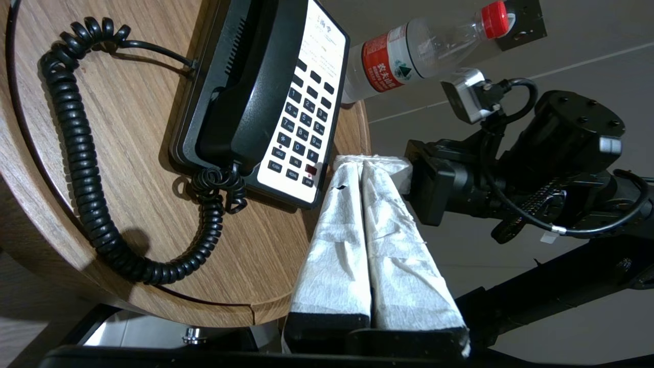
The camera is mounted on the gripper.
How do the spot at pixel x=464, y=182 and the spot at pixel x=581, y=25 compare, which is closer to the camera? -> The spot at pixel x=464, y=182
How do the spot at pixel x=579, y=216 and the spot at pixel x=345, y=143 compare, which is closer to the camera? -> The spot at pixel x=579, y=216
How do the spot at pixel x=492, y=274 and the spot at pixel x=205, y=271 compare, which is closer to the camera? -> The spot at pixel x=205, y=271
